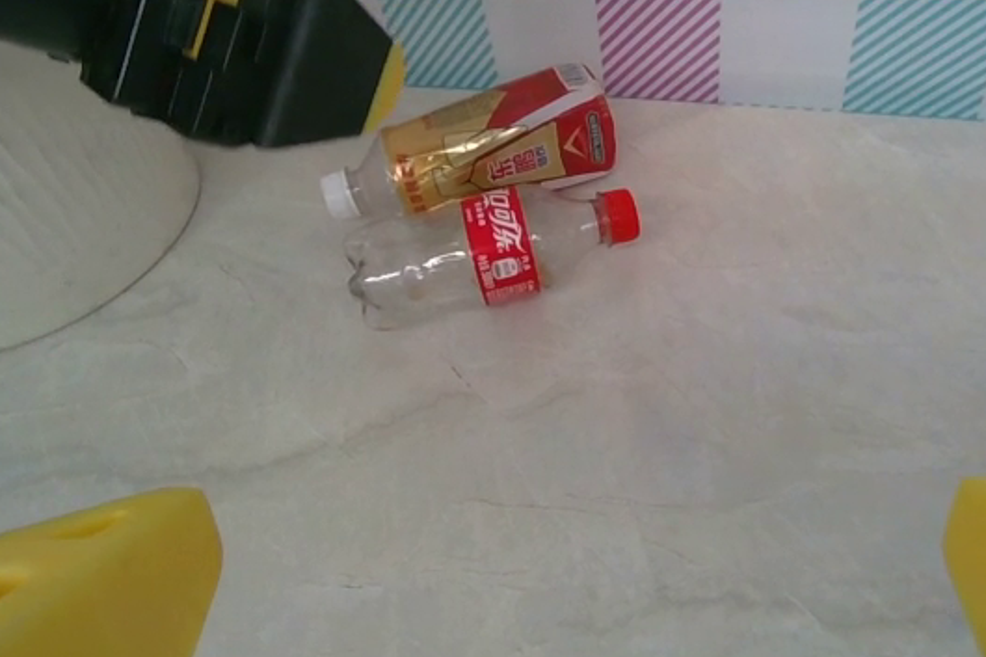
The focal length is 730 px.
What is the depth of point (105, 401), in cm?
40.9
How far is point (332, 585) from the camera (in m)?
0.321
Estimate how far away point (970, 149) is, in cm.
46.1
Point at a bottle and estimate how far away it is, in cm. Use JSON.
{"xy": [493, 250], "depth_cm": 37.9}
